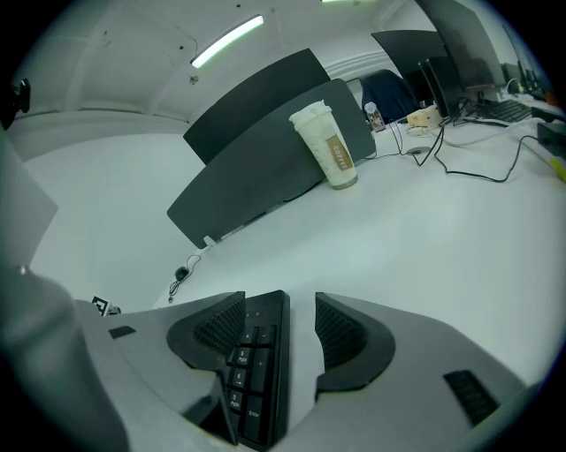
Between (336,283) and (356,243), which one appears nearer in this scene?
(336,283)

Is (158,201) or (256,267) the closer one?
(256,267)

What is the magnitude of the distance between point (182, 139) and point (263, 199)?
114.37 inches

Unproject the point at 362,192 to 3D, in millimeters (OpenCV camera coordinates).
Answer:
(155, -65, 230)

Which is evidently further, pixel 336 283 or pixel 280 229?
pixel 280 229

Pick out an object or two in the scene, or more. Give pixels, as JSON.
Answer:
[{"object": "keyboard", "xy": [256, 353]}]

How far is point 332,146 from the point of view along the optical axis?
22.8 cm

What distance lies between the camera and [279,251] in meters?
0.238

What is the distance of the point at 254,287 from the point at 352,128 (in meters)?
0.445

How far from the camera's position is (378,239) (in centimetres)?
13.7

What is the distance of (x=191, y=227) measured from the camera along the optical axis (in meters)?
0.509

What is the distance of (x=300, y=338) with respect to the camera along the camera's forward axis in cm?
10.1

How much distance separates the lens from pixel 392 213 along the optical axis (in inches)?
5.90

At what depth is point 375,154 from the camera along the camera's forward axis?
342 mm

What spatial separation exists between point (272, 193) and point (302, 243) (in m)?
0.249

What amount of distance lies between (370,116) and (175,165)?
2.399m

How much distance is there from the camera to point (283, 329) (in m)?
0.100

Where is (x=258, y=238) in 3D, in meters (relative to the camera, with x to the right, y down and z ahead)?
(-0.058, 0.030, 0.335)
